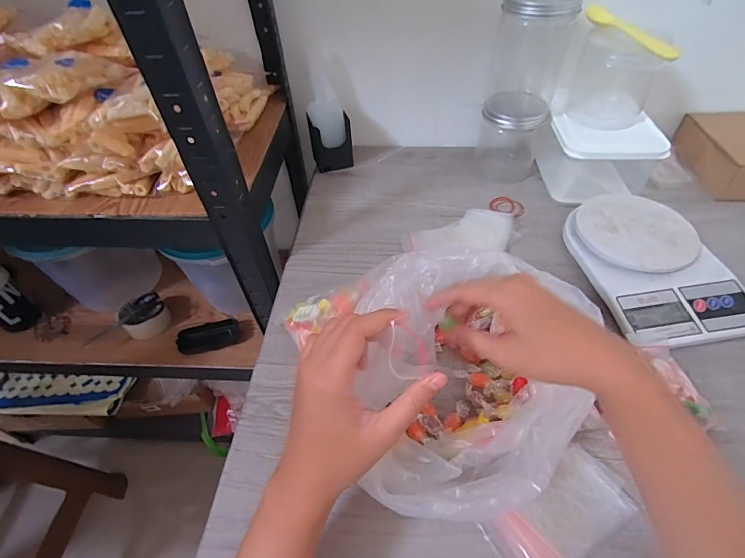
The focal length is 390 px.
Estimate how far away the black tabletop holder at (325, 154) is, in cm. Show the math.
Opposite edges: (343, 111), (343, 169)
Physical span ≈ 9.3 cm
Span in pixels = 169 - 111 = 58 px
Depth = focal length * physical span / span in pixels = 390 * 9.3 / 58 = 62.5 cm
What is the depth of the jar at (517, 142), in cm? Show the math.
Opposite edges: (512, 90), (512, 183)
Physical span ≈ 13.8 cm
Span in pixels = 183 - 90 = 93 px
Depth = focal length * physical span / span in pixels = 390 * 13.8 / 93 = 57.9 cm
